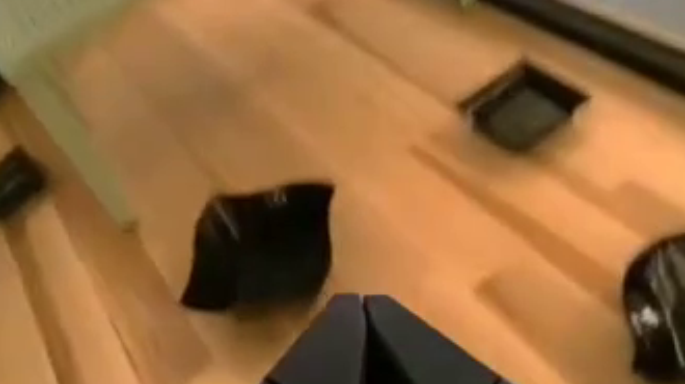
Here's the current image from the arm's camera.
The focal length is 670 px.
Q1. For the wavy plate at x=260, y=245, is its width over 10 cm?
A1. No.

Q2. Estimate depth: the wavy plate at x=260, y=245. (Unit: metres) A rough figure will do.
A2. The wavy plate at x=260, y=245 sits about 0.41 m away.

